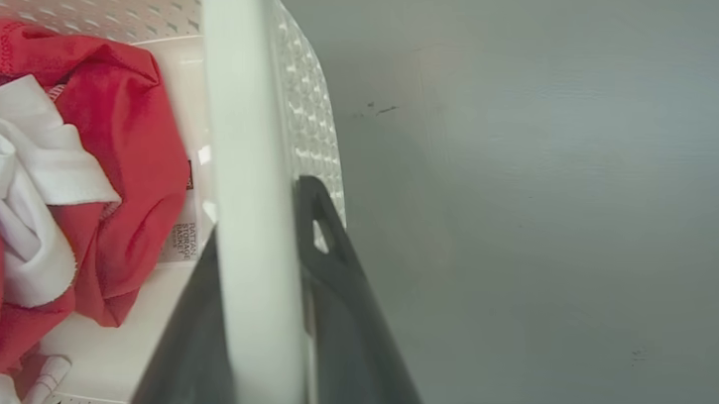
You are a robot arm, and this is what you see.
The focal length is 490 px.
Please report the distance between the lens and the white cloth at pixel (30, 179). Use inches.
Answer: 6.8
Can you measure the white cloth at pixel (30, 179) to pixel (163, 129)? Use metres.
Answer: 0.060
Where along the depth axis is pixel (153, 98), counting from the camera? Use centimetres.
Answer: 21.2
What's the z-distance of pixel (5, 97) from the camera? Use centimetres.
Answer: 17.1
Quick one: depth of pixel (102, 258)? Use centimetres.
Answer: 20.2
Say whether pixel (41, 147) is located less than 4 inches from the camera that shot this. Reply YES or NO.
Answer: NO
